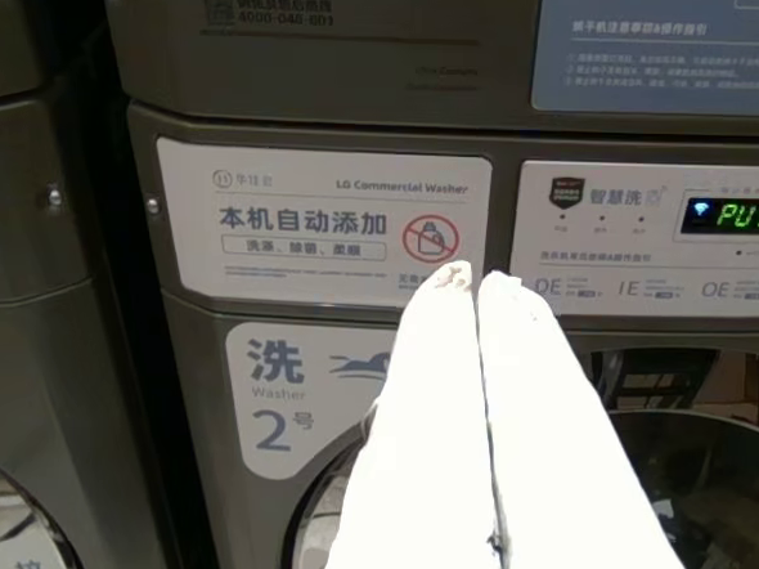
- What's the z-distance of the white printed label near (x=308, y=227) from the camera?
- About 50.1 cm from the camera.
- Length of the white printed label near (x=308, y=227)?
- It's 18.7 cm long.
